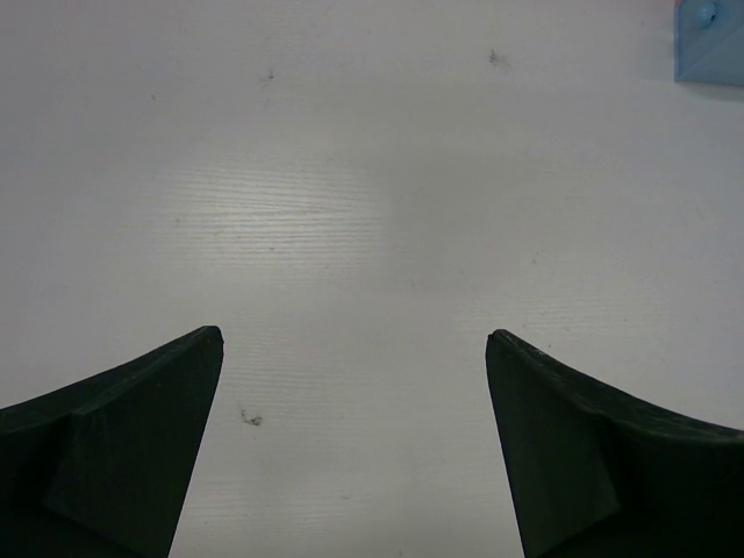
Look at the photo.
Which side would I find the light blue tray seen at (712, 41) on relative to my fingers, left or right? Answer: Right.
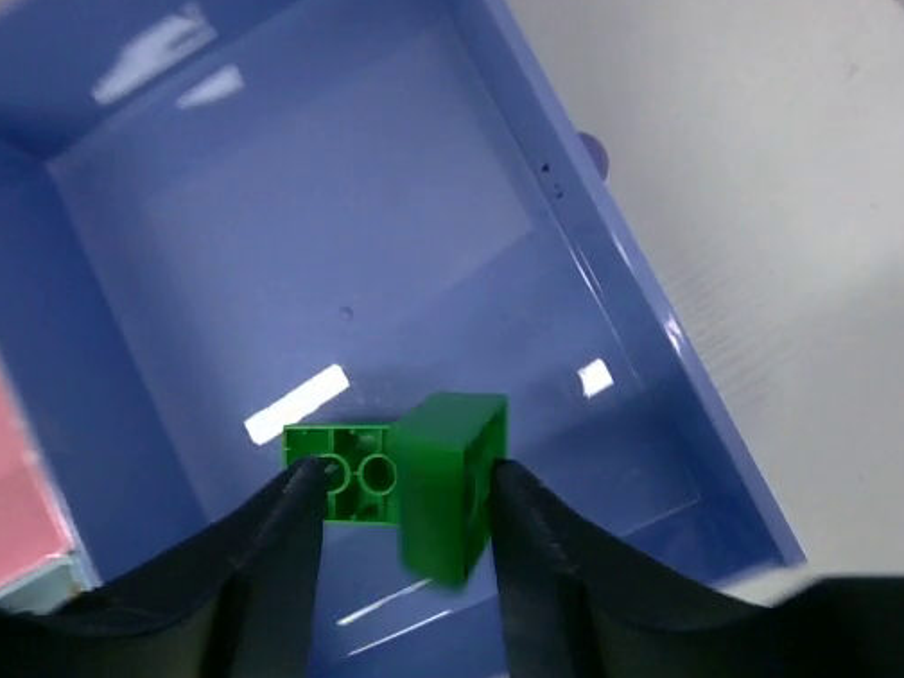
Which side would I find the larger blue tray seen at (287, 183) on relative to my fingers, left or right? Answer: Left.
